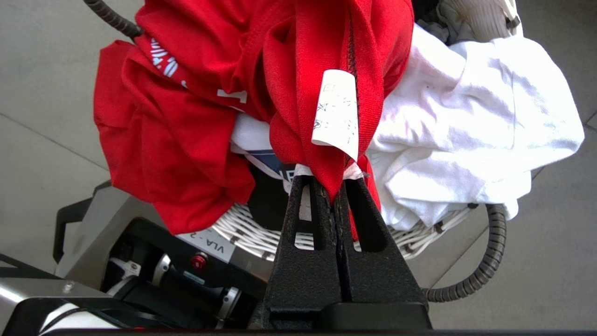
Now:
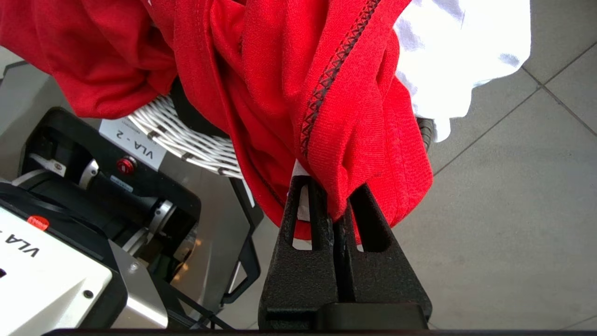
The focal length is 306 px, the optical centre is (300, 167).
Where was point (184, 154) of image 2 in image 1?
[263, 254]
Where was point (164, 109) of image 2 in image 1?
[239, 213]
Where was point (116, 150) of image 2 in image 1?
[189, 248]
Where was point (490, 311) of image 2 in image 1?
out of view
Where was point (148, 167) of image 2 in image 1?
[218, 260]
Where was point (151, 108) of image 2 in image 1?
[228, 214]
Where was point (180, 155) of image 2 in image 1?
[259, 254]
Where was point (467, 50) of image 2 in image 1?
[522, 143]
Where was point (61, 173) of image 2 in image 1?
[137, 272]
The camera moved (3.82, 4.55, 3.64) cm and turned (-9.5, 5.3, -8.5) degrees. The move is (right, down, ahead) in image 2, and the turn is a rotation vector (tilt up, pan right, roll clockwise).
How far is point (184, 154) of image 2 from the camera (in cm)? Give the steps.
Same point in image 1: (263, 254)
Lens distortion: small
Corrected for the turn = (263, 254) rotated by (9.5, -5.3, 8.5) degrees = (227, 194)
Shift in x = 227 - 184 = 43 px
Pixels from centre = 227 - 300 = -73 px
Depth = (focal length × move right - pixels from centre × move ahead) / shift = (306 × 3.82 - (-73) × 3.64) / 43 = (1168.92 - (-265.72)) / 43 = 1434.64 / 43 = 33.4 cm
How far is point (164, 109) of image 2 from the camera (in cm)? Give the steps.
Same point in image 1: (239, 213)
Lens distortion: small
Corrected for the turn = (239, 213) rotated by (9.5, -5.3, 8.5) degrees = (207, 151)
Shift in x = 207 - 164 = 43 px
Pixels from centre = 207 - 300 = -93 px
Depth = (focal length × move right - pixels from centre × move ahead) / shift = (306 × 3.82 - (-93) × 3.64) / 43 = (1168.92 - (-338.52)) / 43 = 1507.44 / 43 = 35.1 cm
